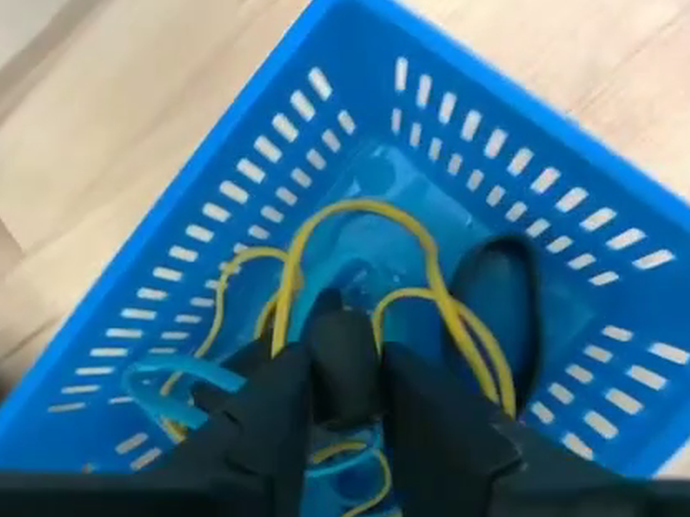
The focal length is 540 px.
Question: to point at the blue basket at pixel [685, 254] how must the gripper move in left right and up down
Round it.
Answer: Roughly 7 centimeters right and 2 centimeters up.

